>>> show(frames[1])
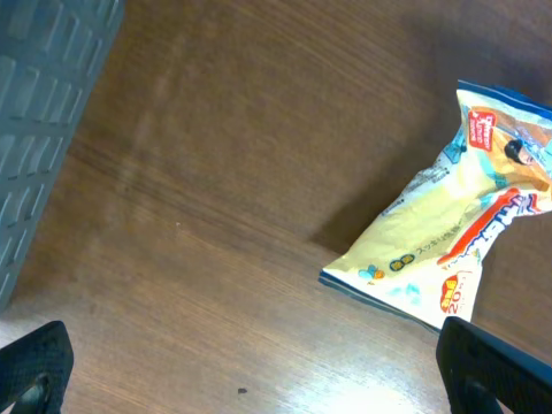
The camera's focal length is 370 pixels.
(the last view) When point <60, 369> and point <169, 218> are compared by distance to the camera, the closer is point <60, 369>.
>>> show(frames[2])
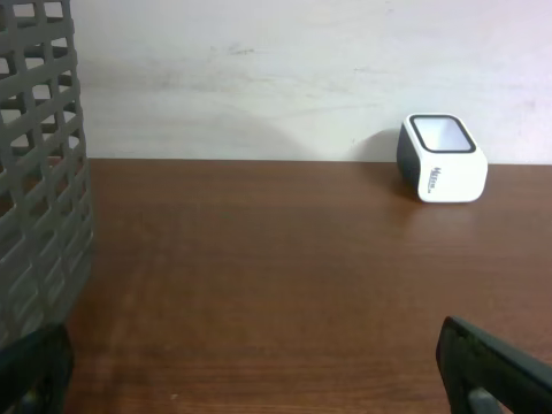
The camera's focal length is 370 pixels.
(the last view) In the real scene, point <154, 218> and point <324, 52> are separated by 342 mm, point to point.
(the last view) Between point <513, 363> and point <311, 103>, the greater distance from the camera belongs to point <311, 103>.
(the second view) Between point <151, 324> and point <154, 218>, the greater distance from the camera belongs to point <154, 218>.
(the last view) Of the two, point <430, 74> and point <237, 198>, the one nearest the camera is point <237, 198>.
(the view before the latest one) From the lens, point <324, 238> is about 324 mm away.
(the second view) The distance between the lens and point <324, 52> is 551 mm.
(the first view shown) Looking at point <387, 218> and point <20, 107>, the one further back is point <387, 218>.
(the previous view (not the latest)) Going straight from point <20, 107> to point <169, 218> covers 148 mm.
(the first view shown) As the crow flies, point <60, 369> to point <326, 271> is 232 mm.
